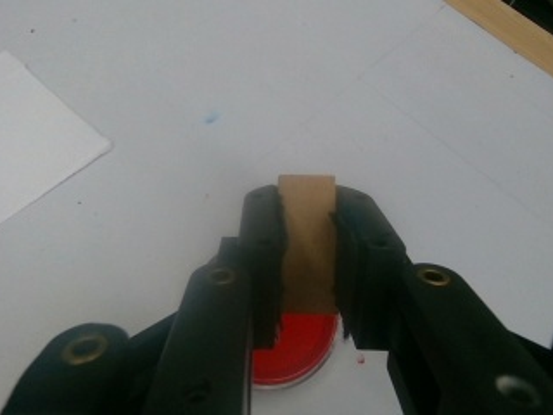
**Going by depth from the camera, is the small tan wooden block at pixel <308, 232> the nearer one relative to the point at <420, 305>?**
no

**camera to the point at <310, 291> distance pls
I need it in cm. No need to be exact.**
I'd estimate 10 cm.

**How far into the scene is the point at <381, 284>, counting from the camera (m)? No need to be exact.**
It's about 0.08 m away.

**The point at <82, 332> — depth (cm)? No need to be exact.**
It's 6 cm away.

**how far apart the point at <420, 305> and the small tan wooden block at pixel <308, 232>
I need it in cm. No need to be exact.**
They're about 4 cm apart.

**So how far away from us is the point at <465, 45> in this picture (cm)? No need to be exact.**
About 34 cm.

